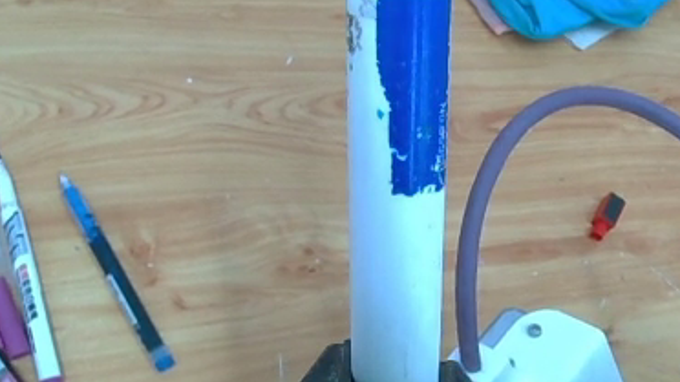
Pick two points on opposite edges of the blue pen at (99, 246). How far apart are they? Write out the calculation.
Real size ≈ 11.9 cm
Endpoints: (60, 177), (168, 369)
Size in the image = sqrt((168 - 60)^2 + (369 - 177)^2) = 220 px
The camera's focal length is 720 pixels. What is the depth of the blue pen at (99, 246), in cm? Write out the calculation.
Distance from the camera = focal length * real size / size in the image = 720 * 11.9 / 220 = 38.9 cm
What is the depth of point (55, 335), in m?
0.361
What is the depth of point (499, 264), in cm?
45.1
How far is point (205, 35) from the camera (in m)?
0.441
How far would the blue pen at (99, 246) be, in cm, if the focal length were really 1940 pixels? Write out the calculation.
Distance from the camera = focal length * real size / size in the image = 1940 * 11.9 / 220 = 104.9 cm
